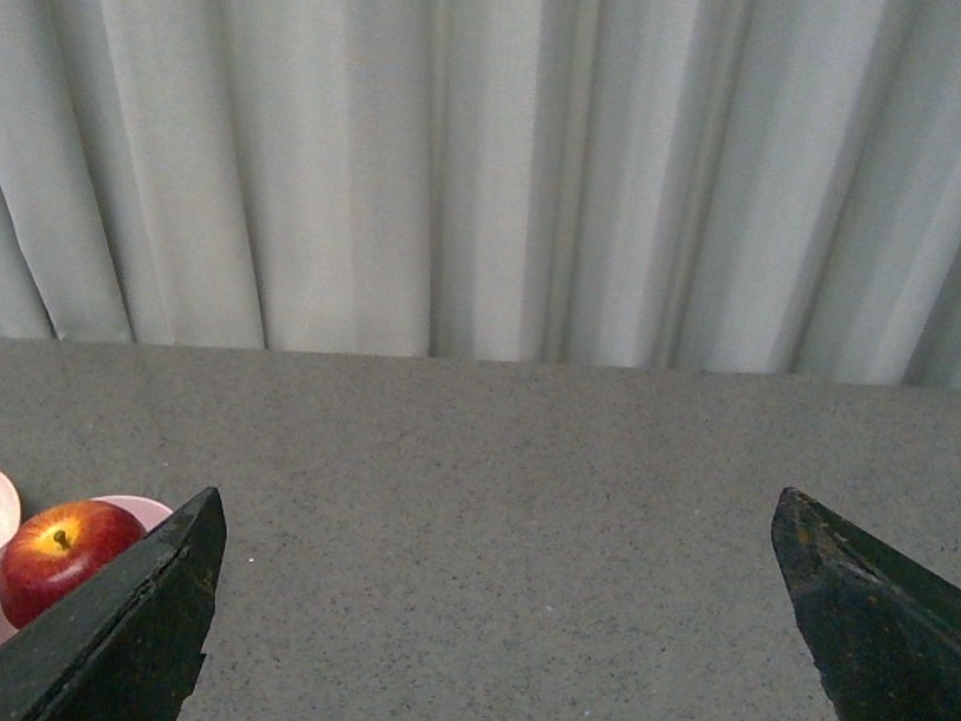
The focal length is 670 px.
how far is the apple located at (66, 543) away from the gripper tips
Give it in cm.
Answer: 35.0 cm
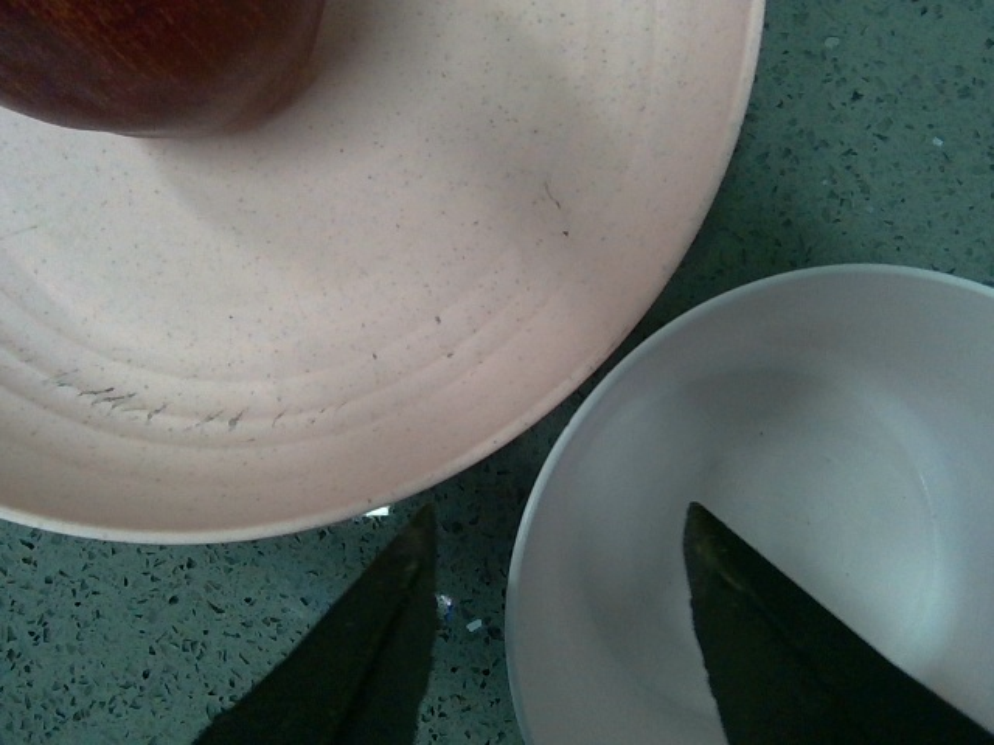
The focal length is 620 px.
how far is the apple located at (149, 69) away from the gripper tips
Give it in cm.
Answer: 9.2 cm
